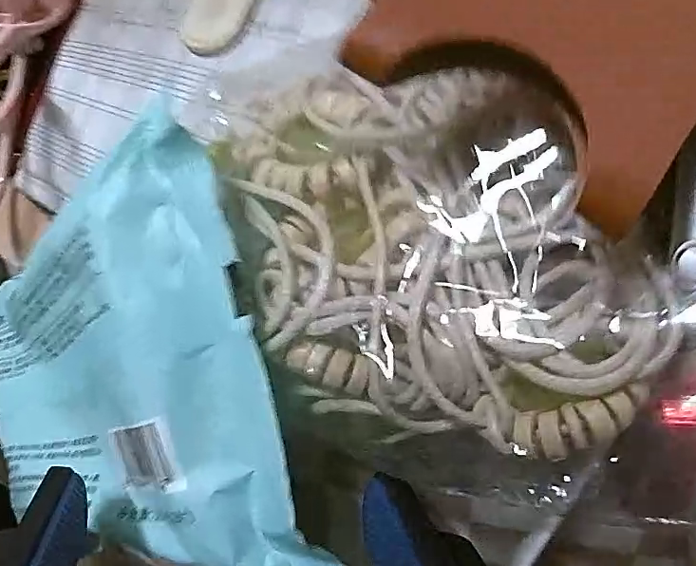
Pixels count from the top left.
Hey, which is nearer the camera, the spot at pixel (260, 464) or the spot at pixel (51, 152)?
spot at pixel (260, 464)
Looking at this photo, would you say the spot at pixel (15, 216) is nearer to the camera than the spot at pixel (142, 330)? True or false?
false
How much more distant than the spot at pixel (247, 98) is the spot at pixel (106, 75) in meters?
0.030
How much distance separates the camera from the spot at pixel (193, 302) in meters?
0.107
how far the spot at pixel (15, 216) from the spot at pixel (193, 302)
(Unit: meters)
0.131
